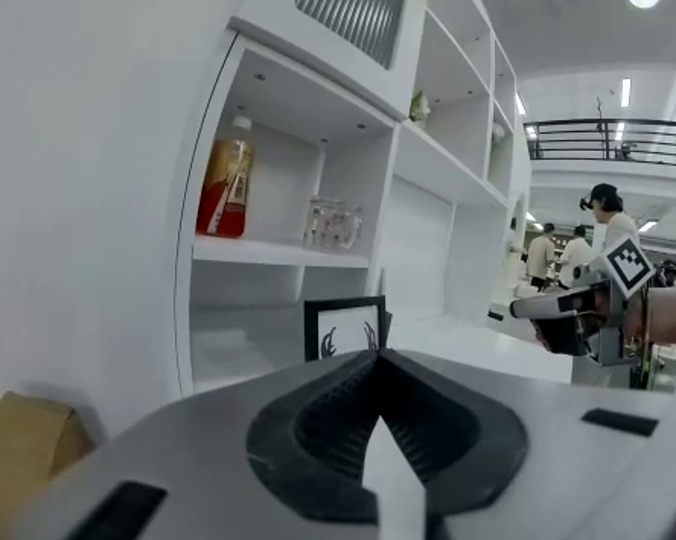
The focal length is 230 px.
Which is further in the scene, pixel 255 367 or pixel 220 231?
pixel 255 367

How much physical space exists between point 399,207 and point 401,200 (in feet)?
0.090

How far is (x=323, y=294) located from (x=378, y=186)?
251 mm

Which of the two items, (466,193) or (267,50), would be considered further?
(466,193)

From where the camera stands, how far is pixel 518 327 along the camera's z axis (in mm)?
1168

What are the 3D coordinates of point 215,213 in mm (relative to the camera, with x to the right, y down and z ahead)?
(-174, -74, 305)

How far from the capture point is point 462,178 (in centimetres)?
55.3

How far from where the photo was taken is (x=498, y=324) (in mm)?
1275

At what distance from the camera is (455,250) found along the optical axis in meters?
0.937

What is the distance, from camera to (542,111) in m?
2.816

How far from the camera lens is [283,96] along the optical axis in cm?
29.0

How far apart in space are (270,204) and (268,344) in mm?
312

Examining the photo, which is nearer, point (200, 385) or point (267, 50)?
point (267, 50)

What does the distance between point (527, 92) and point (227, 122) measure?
5.879 meters

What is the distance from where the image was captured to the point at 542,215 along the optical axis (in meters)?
3.390

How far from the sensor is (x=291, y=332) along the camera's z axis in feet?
1.944

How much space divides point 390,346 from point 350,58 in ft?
2.145

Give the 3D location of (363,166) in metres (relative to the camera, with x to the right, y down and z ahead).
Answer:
(0.043, -0.191, 0.394)

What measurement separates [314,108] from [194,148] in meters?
0.211

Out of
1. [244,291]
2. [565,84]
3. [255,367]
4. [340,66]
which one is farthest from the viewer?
[565,84]

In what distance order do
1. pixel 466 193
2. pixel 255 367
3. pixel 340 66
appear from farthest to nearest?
pixel 466 193
pixel 255 367
pixel 340 66

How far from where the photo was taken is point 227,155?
11.68 inches

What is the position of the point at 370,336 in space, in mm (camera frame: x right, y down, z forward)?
(53, 113, 381)
